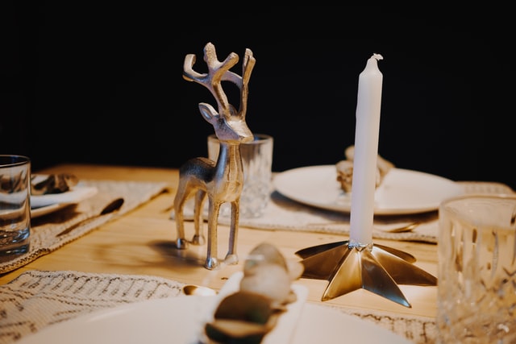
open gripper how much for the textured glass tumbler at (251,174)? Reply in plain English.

The width of the textured glass tumbler at (251,174) is 80 mm.

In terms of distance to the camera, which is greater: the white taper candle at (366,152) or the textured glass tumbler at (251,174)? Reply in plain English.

Of the two, the white taper candle at (366,152) and the textured glass tumbler at (251,174), the farther is the textured glass tumbler.

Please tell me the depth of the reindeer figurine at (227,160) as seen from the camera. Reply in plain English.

The depth of the reindeer figurine at (227,160) is 730 mm.

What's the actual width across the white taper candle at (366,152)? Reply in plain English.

The white taper candle at (366,152) measures 23 mm across.

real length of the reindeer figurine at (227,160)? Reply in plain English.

Tip to tip, the reindeer figurine at (227,160) measures about 215 mm.

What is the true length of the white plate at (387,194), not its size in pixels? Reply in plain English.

Measured end to end, the white plate at (387,194) is approximately 261 mm.

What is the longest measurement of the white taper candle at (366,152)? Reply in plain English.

The maximum extent of the white taper candle at (366,152) is roughly 190 mm.

